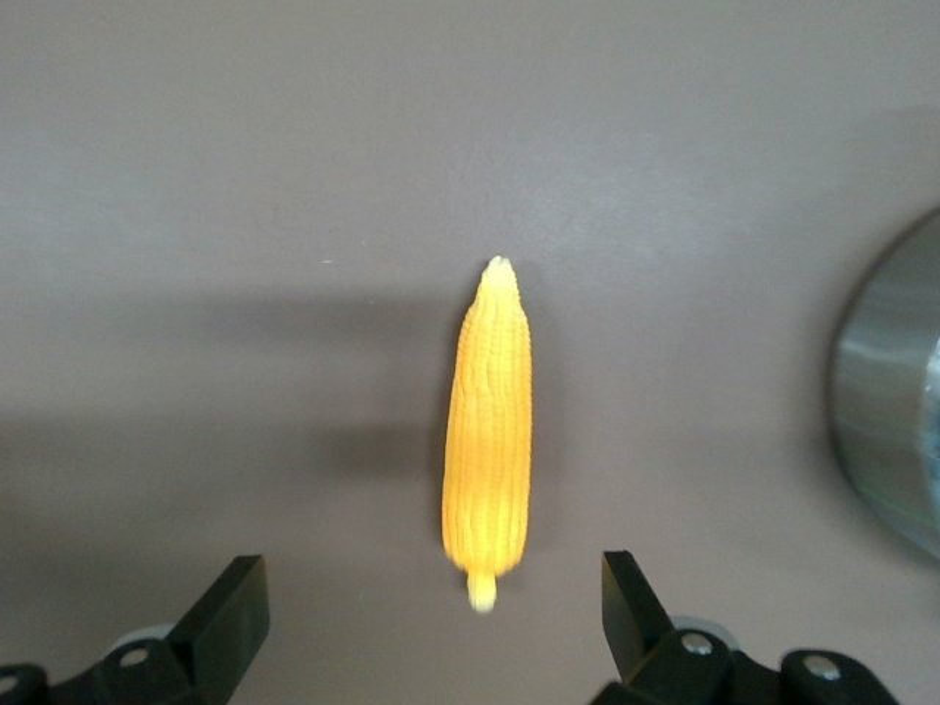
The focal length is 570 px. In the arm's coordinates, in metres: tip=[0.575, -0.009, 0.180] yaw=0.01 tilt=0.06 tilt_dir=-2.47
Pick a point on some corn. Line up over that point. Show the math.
Corn: at (488, 458)
Where the gripper would land: (462, 427)
Gap right in the image ≈ 0.014 m
Gap up in the image ≈ -0.016 m
Image right, in the arm's axes = (cos(yaw), sin(yaw)) = (cos(0.01), sin(0.01)) = (1.000, 0.010)
Image up, in the arm's axes = (-sin(yaw), cos(yaw)) = (-0.010, 1.000)
Move = gap right × image right + gap up × image up = 0.014 × (1.000, 0.010) + (-0.016) × (-0.010, 1.000) = (0.014, -0.016) m
Goal = tip + move = (0.575, -0.009) + (0.014, -0.016) = (0.589, -0.025) m
Length of the move = √(0.014² + (-0.016)²) = 0.021 m
Already lined up (within 0.02 m)? 0.021 ≥ 0.02, so no
